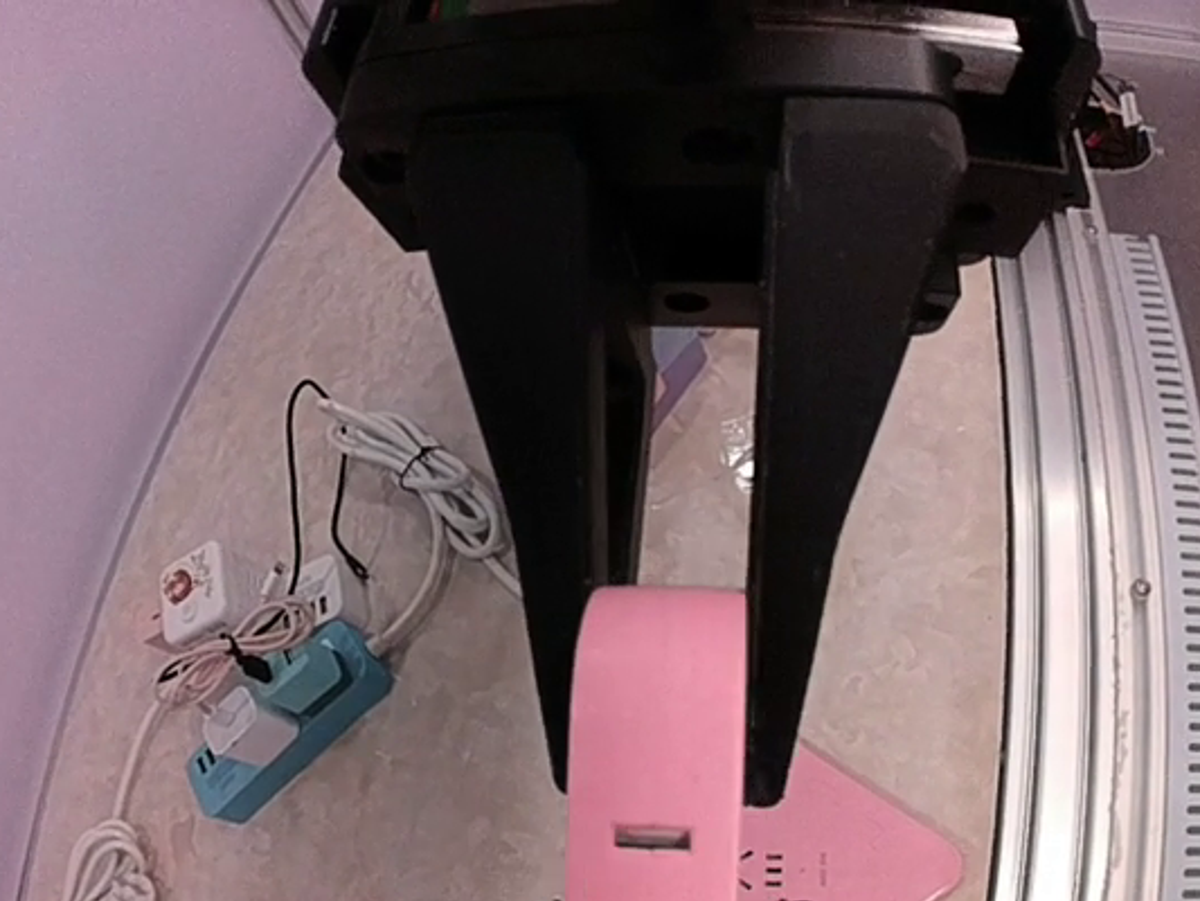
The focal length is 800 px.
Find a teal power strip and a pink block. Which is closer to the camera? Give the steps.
Teal power strip: pixel (332, 681), depth ≈ 43.2 cm
Pink block: pixel (658, 710), depth ≈ 7.3 cm
Depths: 7.3 < 43.2
Closer: pink block
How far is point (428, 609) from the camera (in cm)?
49.3
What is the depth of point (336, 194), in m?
0.76
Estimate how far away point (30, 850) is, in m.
0.51
